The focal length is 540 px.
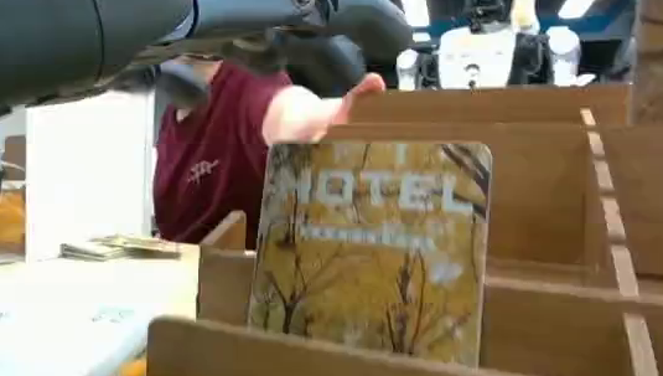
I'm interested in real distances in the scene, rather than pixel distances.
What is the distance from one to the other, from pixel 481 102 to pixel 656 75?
0.217 ft

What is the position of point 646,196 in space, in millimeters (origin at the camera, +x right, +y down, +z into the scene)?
(104, 3, 193)

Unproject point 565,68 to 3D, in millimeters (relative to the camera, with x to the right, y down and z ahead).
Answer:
(836, -431, 2063)

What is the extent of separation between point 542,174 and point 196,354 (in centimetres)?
14.1

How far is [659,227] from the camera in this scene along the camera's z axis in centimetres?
19.3

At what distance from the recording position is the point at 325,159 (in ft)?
0.451

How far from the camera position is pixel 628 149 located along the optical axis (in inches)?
7.59

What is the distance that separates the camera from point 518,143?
0.202m

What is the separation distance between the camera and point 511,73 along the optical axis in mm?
2017

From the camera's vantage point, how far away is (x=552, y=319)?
117mm

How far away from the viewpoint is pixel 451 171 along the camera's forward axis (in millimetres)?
125

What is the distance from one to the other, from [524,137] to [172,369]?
0.146 m

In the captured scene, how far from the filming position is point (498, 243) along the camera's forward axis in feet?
0.687

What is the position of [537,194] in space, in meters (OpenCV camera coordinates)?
(0.072, 0.002, 0.202)

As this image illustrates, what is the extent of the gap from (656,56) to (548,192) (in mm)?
53

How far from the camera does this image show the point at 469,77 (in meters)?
2.049
